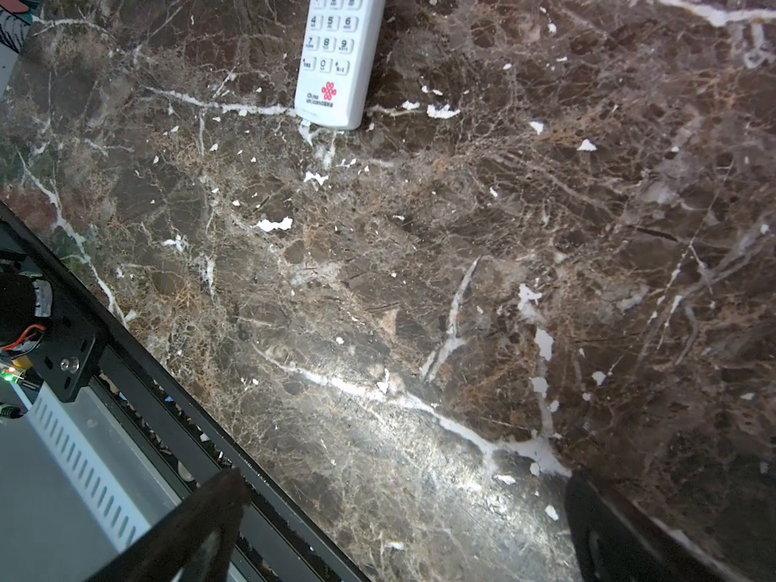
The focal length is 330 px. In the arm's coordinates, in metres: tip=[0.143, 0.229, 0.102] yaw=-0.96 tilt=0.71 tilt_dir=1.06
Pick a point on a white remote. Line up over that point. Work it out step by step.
White remote: pixel (343, 23)
Where the gripper would land: (458, 426)
Error right in the picture ≈ -0.054 m
Error up in the picture ≈ 0.222 m
Picture right, in the arm's axes = (cos(yaw), sin(yaw)) = (cos(-0.96), sin(-0.96)) = (0.574, -0.819)
Picture up, in the arm's axes = (-sin(yaw), cos(yaw)) = (0.819, 0.574)
Move = error right × picture right + error up × picture up = -0.054 × (0.574, -0.819) + 0.222 × (0.819, 0.574) = (0.151, 0.172) m
New position = tip + move = (0.143, 0.229) + (0.151, 0.172) = (0.294, 0.401) m
Distance to move = √(0.151² + 0.172²) = 0.229 m
Already lined up (within 0.02 m)? 0.229 ≥ 0.02, so no
